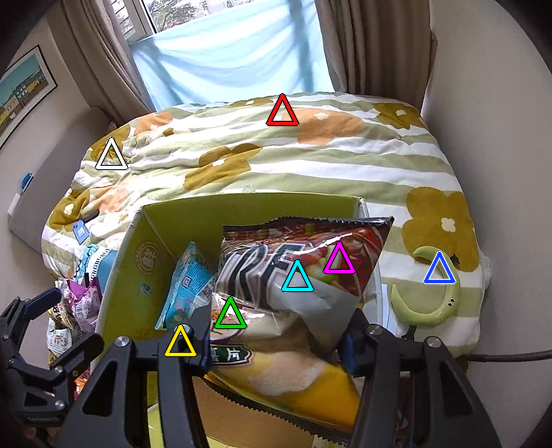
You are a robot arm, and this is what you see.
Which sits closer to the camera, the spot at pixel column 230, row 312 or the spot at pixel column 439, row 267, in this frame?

The spot at pixel column 230, row 312.

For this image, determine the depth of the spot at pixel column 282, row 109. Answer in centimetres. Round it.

About 73 centimetres.

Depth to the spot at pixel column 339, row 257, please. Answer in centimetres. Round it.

About 8 centimetres.

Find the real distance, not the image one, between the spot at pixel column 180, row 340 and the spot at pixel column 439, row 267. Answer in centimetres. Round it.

About 51 centimetres.

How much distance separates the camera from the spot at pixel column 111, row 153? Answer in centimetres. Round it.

About 85 centimetres.

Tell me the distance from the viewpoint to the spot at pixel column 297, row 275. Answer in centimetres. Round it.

About 8 centimetres.

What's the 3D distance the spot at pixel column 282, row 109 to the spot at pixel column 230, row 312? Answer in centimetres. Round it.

About 83 centimetres.

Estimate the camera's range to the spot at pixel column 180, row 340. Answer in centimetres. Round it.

About 7 centimetres.

